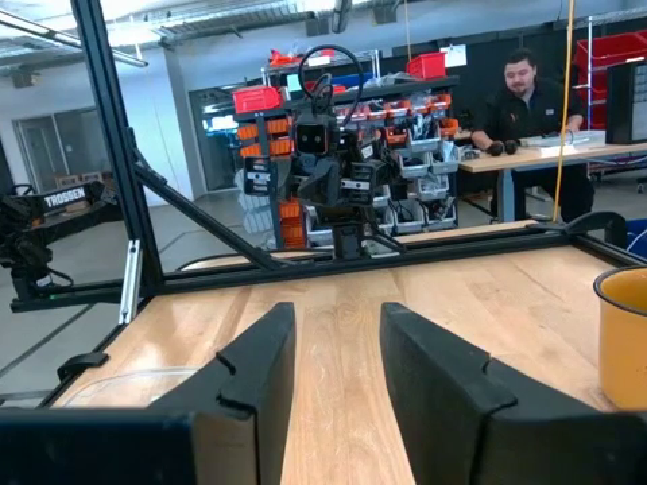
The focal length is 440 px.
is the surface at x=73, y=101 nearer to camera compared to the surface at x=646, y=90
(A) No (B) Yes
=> A
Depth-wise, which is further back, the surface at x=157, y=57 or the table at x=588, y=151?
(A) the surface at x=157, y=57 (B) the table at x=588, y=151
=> A
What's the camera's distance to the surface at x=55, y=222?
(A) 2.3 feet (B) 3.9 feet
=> A
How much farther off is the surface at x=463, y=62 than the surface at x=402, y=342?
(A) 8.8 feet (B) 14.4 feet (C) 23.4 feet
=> B
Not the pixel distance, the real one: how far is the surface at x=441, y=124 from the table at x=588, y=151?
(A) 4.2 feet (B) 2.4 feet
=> B
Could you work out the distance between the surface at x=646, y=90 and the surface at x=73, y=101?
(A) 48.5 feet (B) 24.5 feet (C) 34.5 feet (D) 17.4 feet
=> D
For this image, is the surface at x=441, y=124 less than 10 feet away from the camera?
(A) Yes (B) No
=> A
